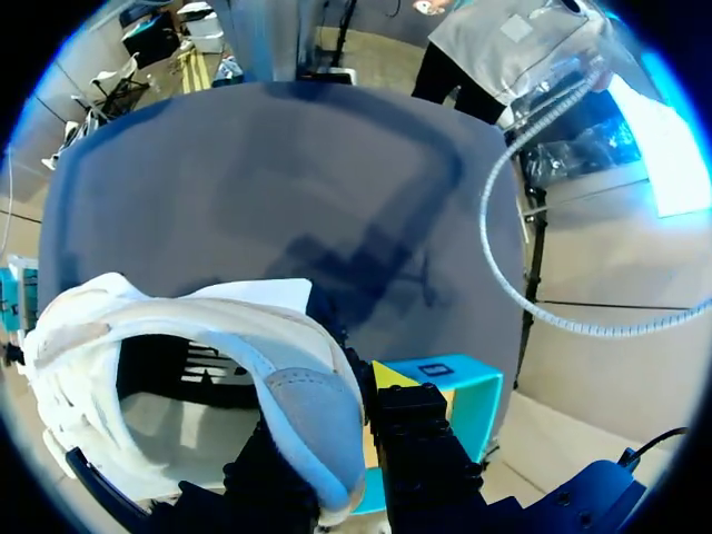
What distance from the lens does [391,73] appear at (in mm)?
1335

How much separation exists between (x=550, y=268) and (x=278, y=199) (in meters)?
1.856

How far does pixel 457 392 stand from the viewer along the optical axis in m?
0.454

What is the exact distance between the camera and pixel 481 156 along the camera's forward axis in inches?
20.33

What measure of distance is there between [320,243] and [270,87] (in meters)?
0.417

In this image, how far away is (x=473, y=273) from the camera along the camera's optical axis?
48.8cm

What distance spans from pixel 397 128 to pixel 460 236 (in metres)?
0.288

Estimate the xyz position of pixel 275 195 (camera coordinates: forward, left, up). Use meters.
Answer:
(0.409, 0.148, 0.145)

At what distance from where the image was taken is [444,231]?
0.476 m

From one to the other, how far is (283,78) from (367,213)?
0.737 metres

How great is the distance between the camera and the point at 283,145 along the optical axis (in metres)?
0.414

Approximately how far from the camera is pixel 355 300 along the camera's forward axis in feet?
1.414

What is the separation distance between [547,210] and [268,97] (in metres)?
2.114

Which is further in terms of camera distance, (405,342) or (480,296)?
(480,296)

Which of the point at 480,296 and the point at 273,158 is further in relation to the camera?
the point at 480,296

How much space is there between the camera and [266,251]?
15.85 inches

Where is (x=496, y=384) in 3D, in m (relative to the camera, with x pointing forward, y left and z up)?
(0.340, -0.263, -0.206)

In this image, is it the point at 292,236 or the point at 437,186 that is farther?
the point at 437,186

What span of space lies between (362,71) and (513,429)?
2.931 meters

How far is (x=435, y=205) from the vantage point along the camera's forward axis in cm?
47.5

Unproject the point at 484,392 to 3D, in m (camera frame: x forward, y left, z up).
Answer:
(0.370, -0.258, -0.236)
